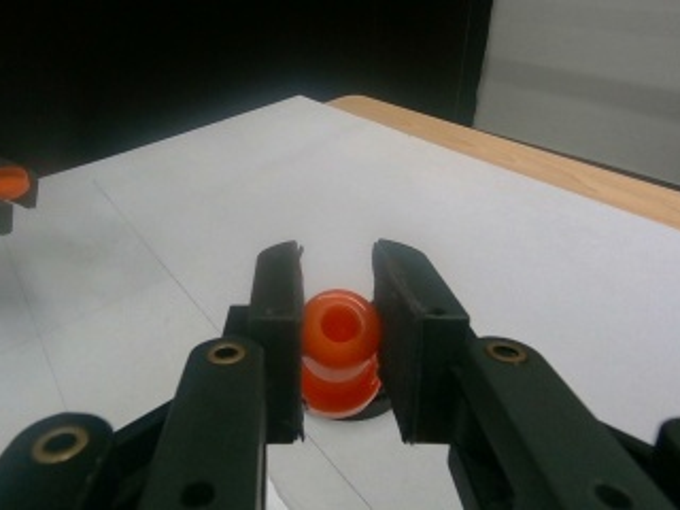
viewer distance to the spot at pixel x=349, y=355: 94 millimetres
depth to the spot at pixel x=449, y=215: 373 millimetres
the spot at pixel x=449, y=215 / the spot at pixel x=181, y=147 distance: 304 millimetres
